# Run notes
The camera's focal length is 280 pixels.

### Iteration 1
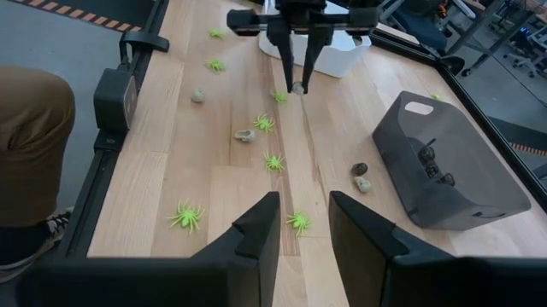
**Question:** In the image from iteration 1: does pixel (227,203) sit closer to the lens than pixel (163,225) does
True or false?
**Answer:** false

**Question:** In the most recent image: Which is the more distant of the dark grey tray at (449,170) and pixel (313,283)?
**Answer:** the dark grey tray at (449,170)


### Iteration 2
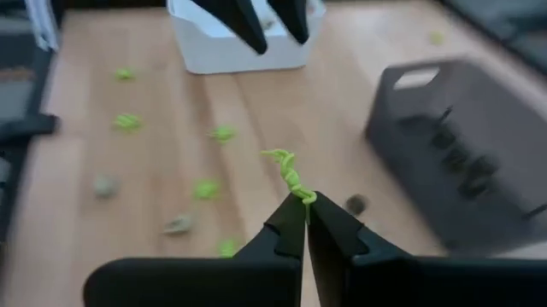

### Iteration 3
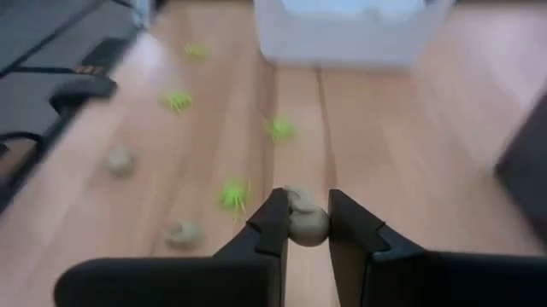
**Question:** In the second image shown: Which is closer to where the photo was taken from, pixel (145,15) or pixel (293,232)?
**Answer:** pixel (293,232)

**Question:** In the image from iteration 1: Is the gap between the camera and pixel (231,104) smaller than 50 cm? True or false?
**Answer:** true

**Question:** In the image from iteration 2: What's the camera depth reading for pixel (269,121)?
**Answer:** 33.9 cm

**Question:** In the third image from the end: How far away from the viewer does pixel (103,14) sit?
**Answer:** 167.1 cm

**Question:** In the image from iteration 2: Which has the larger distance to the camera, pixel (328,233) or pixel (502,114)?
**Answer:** pixel (502,114)

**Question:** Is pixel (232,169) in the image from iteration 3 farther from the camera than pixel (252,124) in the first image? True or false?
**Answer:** false

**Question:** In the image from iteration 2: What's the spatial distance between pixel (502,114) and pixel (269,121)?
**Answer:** 25.8 cm

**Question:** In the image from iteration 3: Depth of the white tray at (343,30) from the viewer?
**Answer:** 27.6 cm

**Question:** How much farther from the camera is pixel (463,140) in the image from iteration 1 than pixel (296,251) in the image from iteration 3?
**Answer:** 27.3 cm

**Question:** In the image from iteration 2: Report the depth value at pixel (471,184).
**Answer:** 30.3 cm

